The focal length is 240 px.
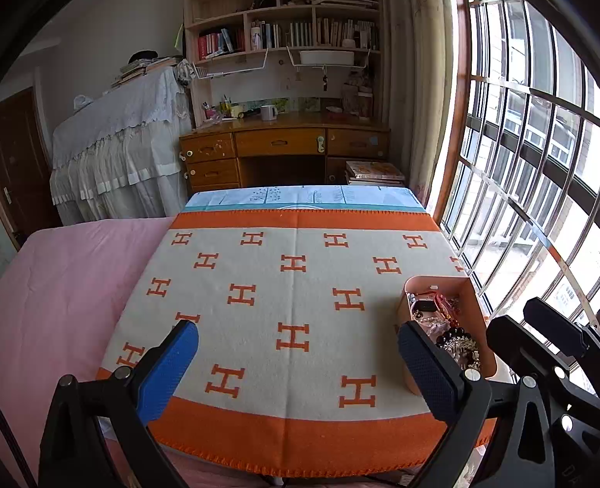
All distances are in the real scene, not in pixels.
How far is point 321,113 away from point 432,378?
1.649 m

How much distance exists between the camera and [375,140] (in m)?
1.149

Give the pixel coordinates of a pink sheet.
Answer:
[64, 283]

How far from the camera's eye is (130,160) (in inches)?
45.05

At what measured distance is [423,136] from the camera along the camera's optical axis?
738mm

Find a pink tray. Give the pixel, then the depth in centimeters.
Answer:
(466, 304), 31.4 centimeters

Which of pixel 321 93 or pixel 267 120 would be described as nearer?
pixel 267 120

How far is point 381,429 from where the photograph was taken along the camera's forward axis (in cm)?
20.8

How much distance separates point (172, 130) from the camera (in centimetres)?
121.1

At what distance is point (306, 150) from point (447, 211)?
80.0 centimetres

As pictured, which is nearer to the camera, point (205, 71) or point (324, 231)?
point (324, 231)

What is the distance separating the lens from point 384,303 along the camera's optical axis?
358 mm

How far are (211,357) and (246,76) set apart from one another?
1762 millimetres

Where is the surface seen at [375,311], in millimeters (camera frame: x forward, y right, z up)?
(347, 118, -103)

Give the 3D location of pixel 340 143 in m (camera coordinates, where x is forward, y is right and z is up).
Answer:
(1.172, 0.216, 0.534)

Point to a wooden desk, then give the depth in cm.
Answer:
(285, 147), 121.5 cm

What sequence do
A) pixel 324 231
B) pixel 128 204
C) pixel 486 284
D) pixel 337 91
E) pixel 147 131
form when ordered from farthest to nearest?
pixel 337 91 > pixel 128 204 > pixel 147 131 > pixel 486 284 > pixel 324 231

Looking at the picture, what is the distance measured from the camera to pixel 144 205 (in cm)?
131.7

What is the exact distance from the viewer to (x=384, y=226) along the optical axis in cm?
51.9

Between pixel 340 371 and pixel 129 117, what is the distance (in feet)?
5.626
